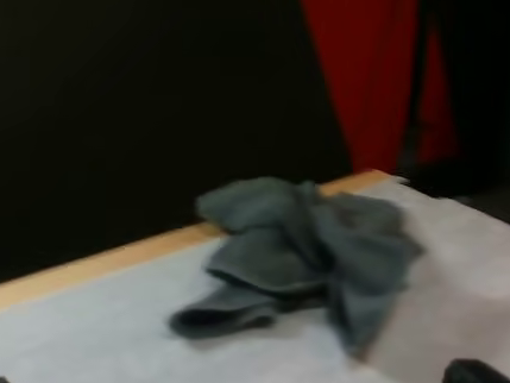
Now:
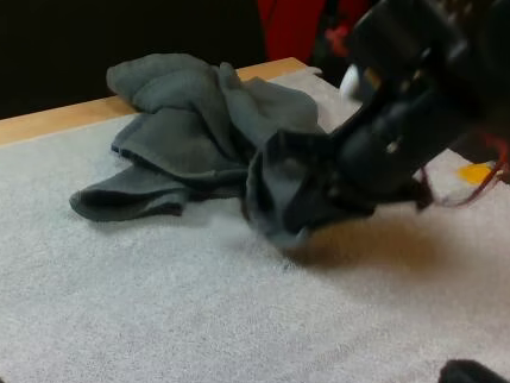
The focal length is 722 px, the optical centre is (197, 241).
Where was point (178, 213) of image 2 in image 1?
[270, 325]
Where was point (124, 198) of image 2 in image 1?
[217, 315]
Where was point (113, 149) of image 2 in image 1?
[206, 270]
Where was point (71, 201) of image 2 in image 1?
[167, 322]
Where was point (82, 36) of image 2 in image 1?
[175, 171]
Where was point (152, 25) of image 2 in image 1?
[240, 154]
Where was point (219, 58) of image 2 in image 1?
[302, 177]
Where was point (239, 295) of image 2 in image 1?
out of view
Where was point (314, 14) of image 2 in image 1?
[398, 128]
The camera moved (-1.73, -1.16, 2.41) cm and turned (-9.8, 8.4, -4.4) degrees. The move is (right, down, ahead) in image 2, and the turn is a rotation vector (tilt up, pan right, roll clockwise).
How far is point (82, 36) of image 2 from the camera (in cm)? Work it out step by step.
Match in image 1: (175, 171)
Lens distortion: small
Corrected for the turn = (175, 171) rotated by (9.8, -8.4, 4.4) degrees = (76, 35)
Shift in x = 76 - 82 = -6 px, too small to triangulate
Estimated depth ~ 135.7 cm
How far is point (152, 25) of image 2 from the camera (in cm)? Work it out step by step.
Match in image 1: (240, 154)
Lens distortion: small
Corrected for the turn = (240, 154) rotated by (9.8, -8.4, 4.4) degrees = (145, 24)
Shift in x = 145 - 152 = -7 px, too small to triangulate
Estimated depth ~ 146.4 cm
